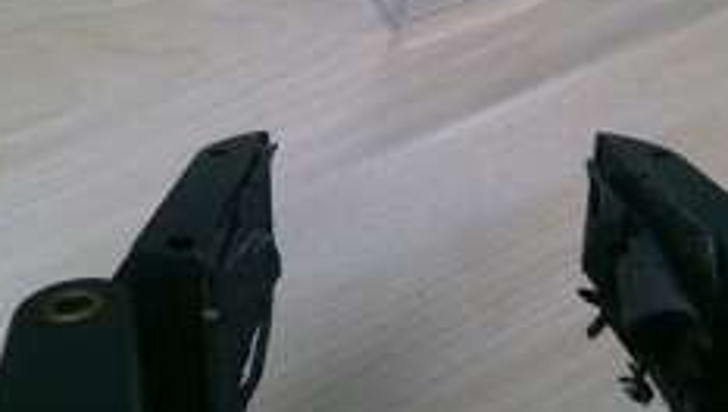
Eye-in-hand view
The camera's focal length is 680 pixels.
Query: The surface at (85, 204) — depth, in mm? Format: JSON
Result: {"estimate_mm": 154}
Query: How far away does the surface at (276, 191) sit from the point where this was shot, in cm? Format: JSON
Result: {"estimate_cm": 16.0}
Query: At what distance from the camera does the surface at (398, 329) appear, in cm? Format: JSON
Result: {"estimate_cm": 14.8}
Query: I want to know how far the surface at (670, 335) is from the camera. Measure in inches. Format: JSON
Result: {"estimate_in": 3.2}
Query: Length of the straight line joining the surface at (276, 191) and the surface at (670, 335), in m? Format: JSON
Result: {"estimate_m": 0.099}
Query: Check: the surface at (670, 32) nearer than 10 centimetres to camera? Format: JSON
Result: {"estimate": false}
